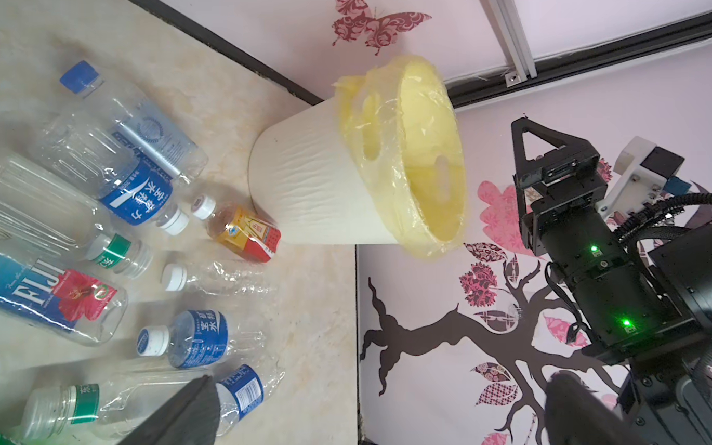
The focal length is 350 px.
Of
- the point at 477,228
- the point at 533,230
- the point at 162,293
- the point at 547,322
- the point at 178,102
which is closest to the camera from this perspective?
the point at 533,230

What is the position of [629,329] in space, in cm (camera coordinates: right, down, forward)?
(21.1, 7.7, 25.9)

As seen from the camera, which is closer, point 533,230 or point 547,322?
point 533,230

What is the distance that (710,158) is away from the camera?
1.735ft

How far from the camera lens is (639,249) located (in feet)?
1.005

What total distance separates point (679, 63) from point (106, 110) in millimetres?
877

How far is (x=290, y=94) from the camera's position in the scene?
0.702m

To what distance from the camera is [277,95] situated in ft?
2.203

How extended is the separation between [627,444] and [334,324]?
70.9 cm

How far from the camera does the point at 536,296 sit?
0.663 meters

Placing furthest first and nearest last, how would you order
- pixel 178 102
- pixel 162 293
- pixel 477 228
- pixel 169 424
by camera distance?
pixel 477 228 > pixel 178 102 > pixel 162 293 > pixel 169 424

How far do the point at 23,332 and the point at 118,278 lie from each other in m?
0.089

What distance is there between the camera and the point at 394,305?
84.3cm

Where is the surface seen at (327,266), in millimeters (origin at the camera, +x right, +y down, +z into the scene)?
(-56, 83, 749)

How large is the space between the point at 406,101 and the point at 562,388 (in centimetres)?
57.1

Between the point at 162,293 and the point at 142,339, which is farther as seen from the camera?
the point at 162,293

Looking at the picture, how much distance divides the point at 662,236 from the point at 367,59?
583mm

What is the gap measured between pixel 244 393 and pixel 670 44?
870mm

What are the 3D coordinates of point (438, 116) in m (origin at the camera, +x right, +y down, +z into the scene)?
(0.152, -0.181, 0.613)

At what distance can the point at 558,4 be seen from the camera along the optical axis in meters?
0.527

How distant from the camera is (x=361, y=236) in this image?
526mm

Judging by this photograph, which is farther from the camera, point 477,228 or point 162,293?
point 477,228

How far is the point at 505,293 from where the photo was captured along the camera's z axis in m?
0.697
